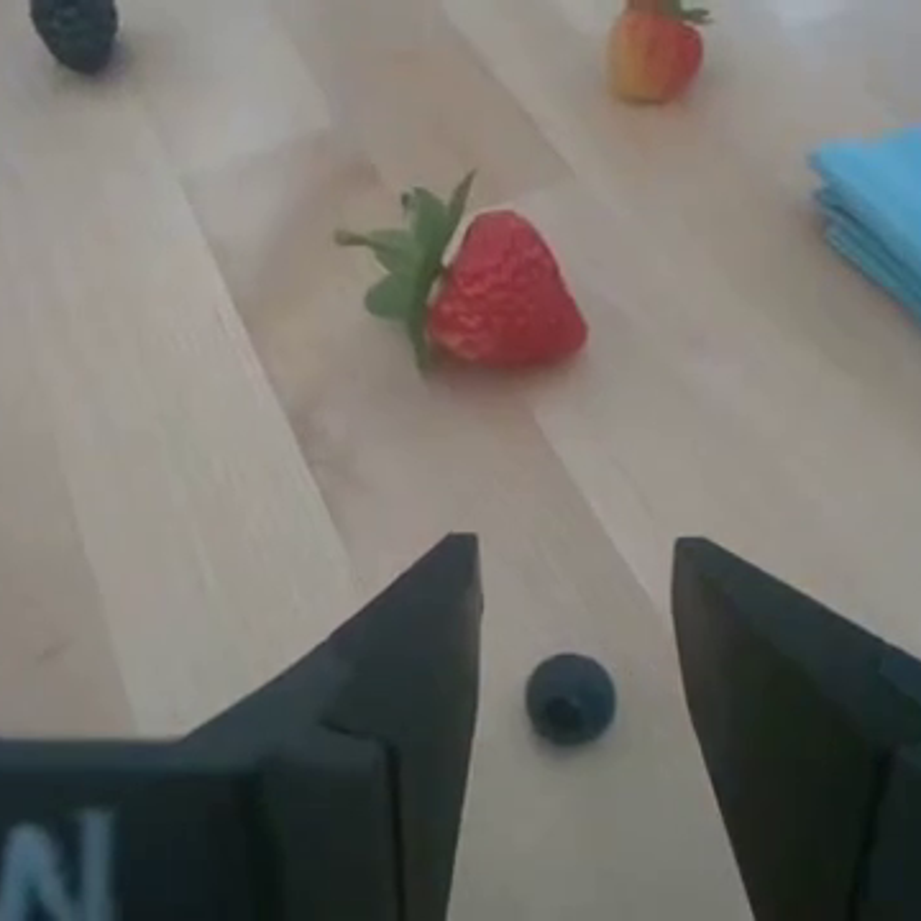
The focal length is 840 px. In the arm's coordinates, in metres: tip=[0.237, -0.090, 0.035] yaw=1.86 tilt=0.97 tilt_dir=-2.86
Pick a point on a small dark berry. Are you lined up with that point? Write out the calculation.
Small dark berry: pixel (569, 697)
Where the gripper would land if it went straight down: (553, 700)
Gap right in the image ~ 0.002 m
Gap up in the image ~ 0.000 m
Image right, in the arm's axes = (cos(yaw), sin(yaw)) = (cos(1.86), sin(1.86)) = (-0.285, 0.958)
Image up, in the arm's axes = (-sin(yaw), cos(yaw)) = (-0.958, -0.285)
Move = gap right * image right + gap up * image up = 0.002 * (-0.285, 0.958) + 0.000 * (-0.958, -0.285) = (-0.001, 0.002) m
New position = tip + move = (0.237, -0.090) + (-0.001, 0.002) = (0.236, -0.088) m
Length of the move = sqrt((-0.001)**2 + 0.002**2) = 0.002 m
Lined up (within 0.02 m)? 0.002 < 0.02, so yes
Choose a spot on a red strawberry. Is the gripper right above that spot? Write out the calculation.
Red strawberry: pixel (482, 290)
Where the gripper would land if it went straight down: (553, 700)
Gap right in the image ~ -0.012 m
Gap up in the image ~ 0.071 m
Image right, in the arm's axes = (cos(yaw), sin(yaw)) = (cos(1.86), sin(1.86)) = (-0.285, 0.958)
Image up, in the arm's axes = (-sin(yaw), cos(yaw)) = (-0.958, -0.285)
Move = gap right * image right + gap up * image up = -0.012 * (-0.285, 0.958) + 0.071 * (-0.958, -0.285) = (-0.065, -0.032) m
New position = tip + move = (0.237, -0.090) + (-0.065, -0.032) = (0.172, -0.122) m
Length of the move = sqrt((-0.065)**2 + (-0.032)**2) = 0.072 m
Lined up (within 0.02 m)? 0.072 >= 0.02, so no
